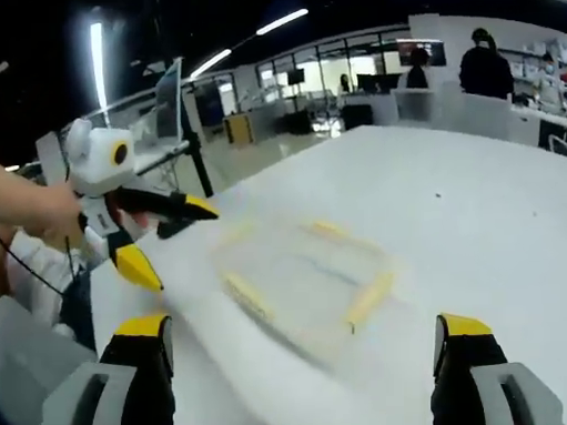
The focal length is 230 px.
Operator: How far does the camera sit from the surface at (201,358)?
A: 0.85m
B: 0.42m
C: 0.21m
Robot: C
Operator: How far does the camera sit from the surface at (371,372)?
A: 0.16m
B: 0.08m
Robot: A
Operator: Along the viewing direction, how far away is the surface at (344,124)?
A: 4.27m
B: 2.21m
Robot: A
Operator: Depth estimate for the surface at (196,79), please.
A: 8.39m
B: 4.91m
Robot: B
Operator: how far is it the surface at (371,372) to the surface at (205,387)
A: 0.16m
B: 0.08m
Robot: A
Operator: How do the surface at (205,387) and the surface at (213,81) compare, which is closer to the camera?
A: the surface at (213,81)
B: the surface at (205,387)
Robot: B
